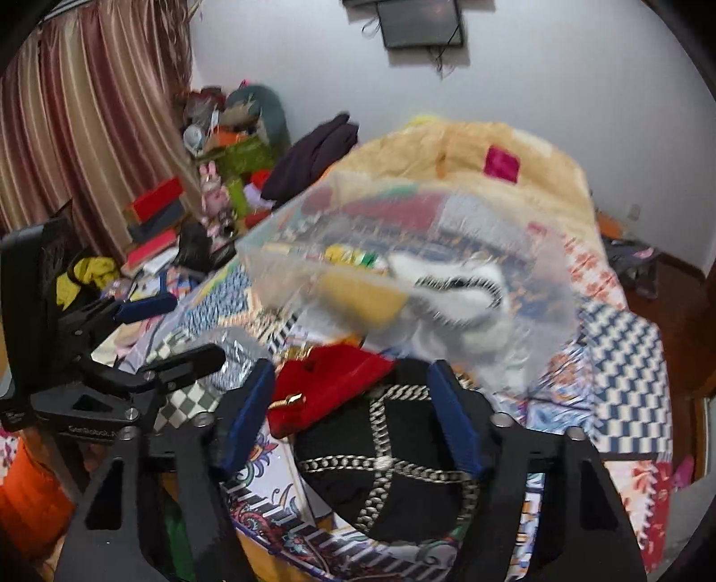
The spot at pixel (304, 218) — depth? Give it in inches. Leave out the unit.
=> 11.1
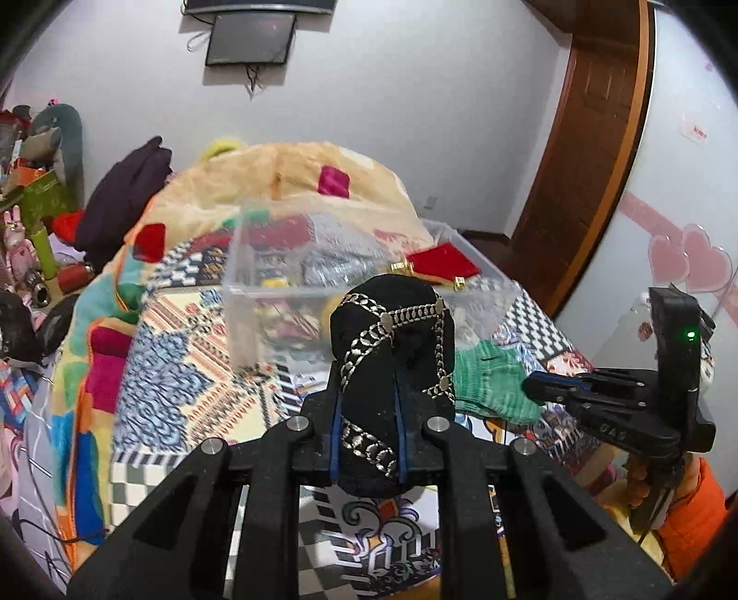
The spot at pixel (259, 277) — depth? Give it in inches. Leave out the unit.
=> 11.5
